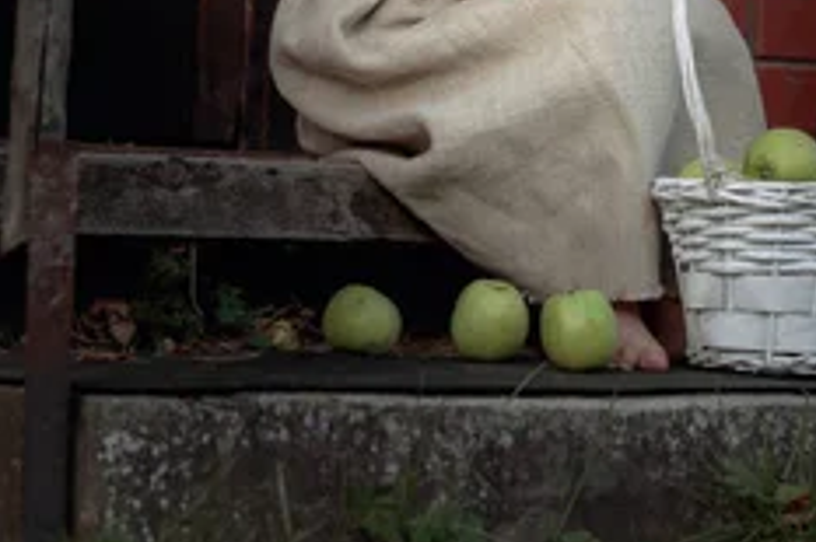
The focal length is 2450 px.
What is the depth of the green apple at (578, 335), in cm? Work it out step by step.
Endpoints: (577, 290), (577, 371)
Physical size ≈ 11.1 cm
Size in pixels = 371 - 290 = 81 px
Distance from the camera = focal length × physical size / size in pixels = 2450 × 11.1 / 81 = 335.7 cm
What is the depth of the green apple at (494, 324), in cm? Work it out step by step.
Endpoints: (489, 277), (489, 361)
Physical size ≈ 11.8 cm
Size in pixels = 361 - 277 = 84 px
Distance from the camera = focal length × physical size / size in pixels = 2450 × 11.8 / 84 = 344.2 cm
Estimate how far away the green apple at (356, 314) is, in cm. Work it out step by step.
Endpoints: (320, 318), (402, 318)
Physical size ≈ 11.9 cm
Size in pixels = 402 - 320 = 82 px
Distance from the camera = focal length × physical size / size in pixels = 2450 × 11.9 / 82 = 355.5 cm
